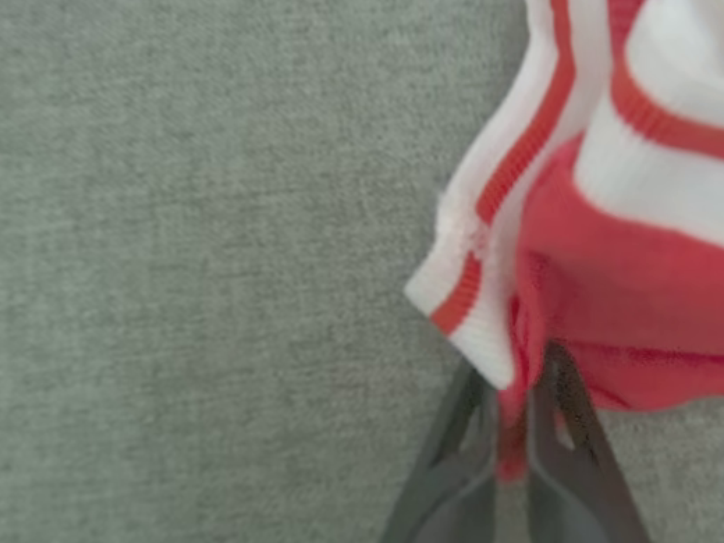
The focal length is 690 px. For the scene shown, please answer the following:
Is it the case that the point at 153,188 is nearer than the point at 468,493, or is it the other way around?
the point at 468,493

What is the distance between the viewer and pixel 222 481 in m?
0.097

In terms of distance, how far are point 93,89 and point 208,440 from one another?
2.30 inches

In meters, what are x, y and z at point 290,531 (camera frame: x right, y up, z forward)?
(-0.009, -0.035, 0.094)

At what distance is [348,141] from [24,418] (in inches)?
2.37

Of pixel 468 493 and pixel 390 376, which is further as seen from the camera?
pixel 390 376

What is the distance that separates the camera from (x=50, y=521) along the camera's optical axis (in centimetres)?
10.0

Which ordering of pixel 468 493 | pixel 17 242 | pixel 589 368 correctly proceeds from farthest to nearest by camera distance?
pixel 17 242 > pixel 589 368 > pixel 468 493

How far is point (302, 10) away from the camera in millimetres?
115

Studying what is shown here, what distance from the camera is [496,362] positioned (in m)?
0.082

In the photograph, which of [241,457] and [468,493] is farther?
[241,457]

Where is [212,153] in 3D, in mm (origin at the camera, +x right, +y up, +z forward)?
(-22, 18, 110)

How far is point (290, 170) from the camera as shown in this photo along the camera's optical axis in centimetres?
10.7

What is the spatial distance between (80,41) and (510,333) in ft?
0.279

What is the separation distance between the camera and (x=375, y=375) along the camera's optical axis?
0.319ft

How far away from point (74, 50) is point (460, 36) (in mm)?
62

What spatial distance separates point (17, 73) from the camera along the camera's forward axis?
0.393 feet

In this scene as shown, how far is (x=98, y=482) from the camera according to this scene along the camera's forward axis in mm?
100

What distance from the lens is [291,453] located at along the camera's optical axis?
97mm

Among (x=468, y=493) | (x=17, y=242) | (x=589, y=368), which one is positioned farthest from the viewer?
(x=17, y=242)

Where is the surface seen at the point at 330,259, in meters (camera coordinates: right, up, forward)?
(-0.004, 0.002, 0.103)

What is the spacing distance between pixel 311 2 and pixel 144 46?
27 mm
